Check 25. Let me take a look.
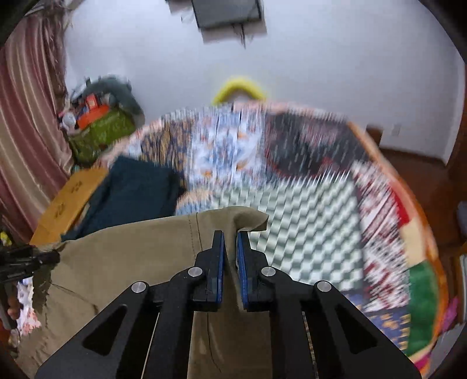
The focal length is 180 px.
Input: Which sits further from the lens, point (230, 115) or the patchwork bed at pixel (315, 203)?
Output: Point (230, 115).
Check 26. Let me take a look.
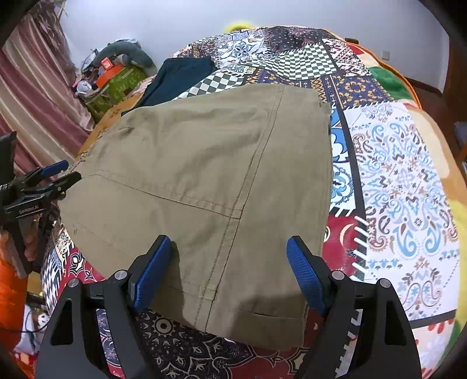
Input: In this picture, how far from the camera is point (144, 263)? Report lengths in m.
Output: 0.079 m.
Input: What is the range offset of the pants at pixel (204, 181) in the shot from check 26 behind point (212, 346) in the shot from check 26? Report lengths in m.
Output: 0.063 m.
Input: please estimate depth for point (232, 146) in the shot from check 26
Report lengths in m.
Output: 0.167 m.
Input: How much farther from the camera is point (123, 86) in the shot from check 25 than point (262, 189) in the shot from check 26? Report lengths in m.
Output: 0.932 m.
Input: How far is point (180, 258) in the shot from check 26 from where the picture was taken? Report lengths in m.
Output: 0.112 m.
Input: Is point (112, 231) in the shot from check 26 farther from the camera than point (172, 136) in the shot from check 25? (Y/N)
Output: N.
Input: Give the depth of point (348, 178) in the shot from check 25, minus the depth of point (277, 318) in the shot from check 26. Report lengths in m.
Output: 0.182 m.
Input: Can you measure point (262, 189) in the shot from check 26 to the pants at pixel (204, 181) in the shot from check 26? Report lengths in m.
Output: 0.048 m.
